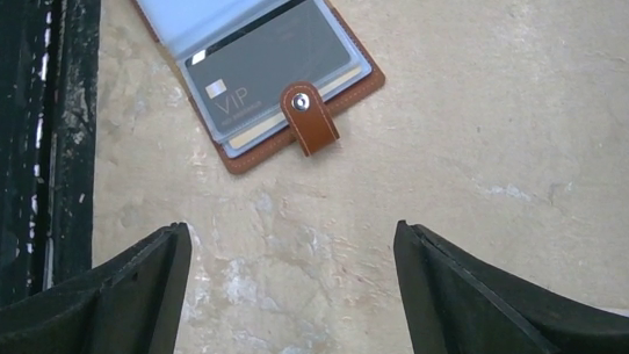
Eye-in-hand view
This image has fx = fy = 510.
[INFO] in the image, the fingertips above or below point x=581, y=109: below
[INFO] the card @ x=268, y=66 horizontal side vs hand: left
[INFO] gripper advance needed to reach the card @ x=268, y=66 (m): 0.141
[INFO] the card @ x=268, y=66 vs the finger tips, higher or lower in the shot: higher
